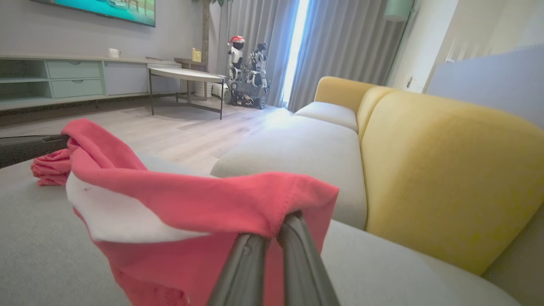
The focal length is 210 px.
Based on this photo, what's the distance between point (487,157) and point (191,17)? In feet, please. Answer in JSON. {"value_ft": 12.8}
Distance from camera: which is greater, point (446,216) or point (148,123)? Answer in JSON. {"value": "point (148,123)"}
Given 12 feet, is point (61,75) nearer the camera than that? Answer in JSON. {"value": true}
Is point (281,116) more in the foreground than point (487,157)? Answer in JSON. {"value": false}
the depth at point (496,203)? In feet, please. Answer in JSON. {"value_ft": 1.5}
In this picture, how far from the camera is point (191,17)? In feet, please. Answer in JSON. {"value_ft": 10.2}
